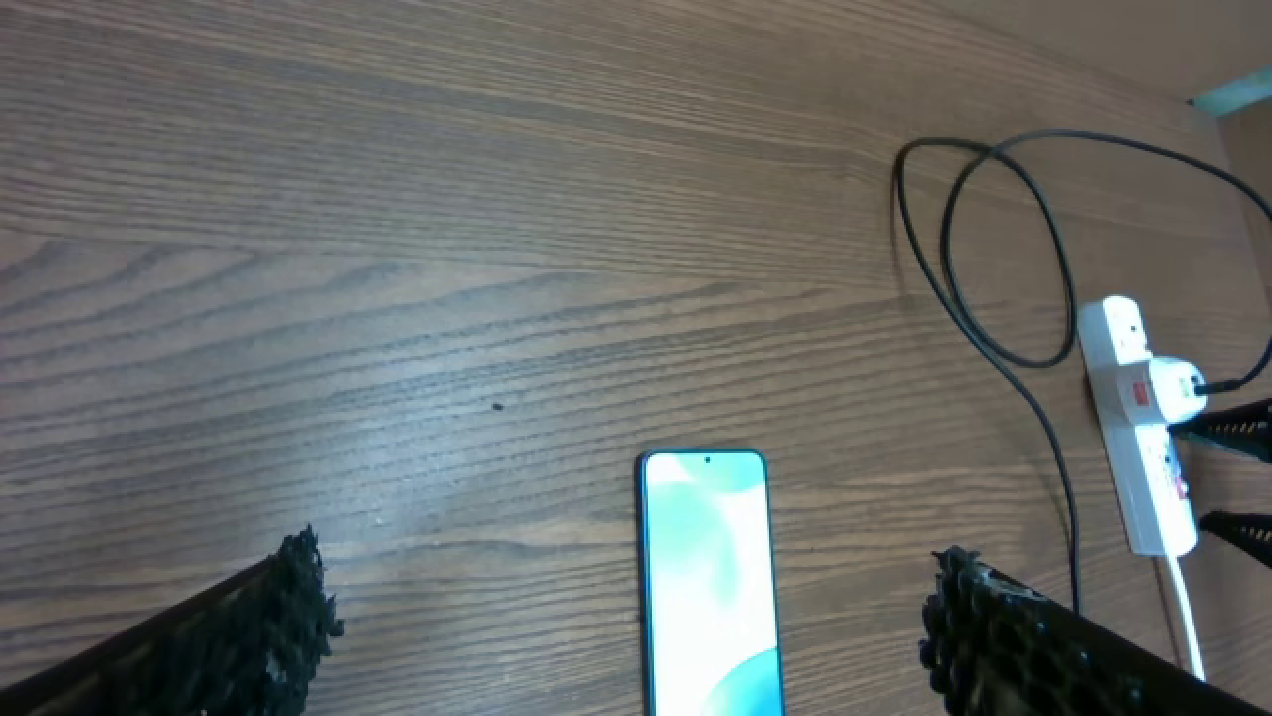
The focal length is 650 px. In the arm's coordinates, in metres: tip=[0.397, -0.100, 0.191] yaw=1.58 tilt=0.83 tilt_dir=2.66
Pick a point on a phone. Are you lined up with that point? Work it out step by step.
Phone: at (712, 655)
Spot straight below the gripper: (409, 546)
Error right in the image ≈ 0.144 m
Error up in the image ≈ -0.050 m
Image right, in the arm's axes = (cos(yaw), sin(yaw)) = (cos(1.58), sin(1.58)) = (-0.009, 1.000)
Image up, in the arm's axes = (-sin(yaw), cos(yaw)) = (-1.000, -0.009)
Move = error right × image right + error up × image up = 0.144 × (-0.009, 1.000) + (-0.050) × (-1.000, -0.009) = (0.049, 0.144) m
Target = tip + move = (0.397, -0.100) + (0.049, 0.144) = (0.446, 0.044) m
Distance to move = √(0.049² + 0.144²) = 0.152 m
Lined up (within 0.02 m)? 0.152 ≥ 0.02, so no
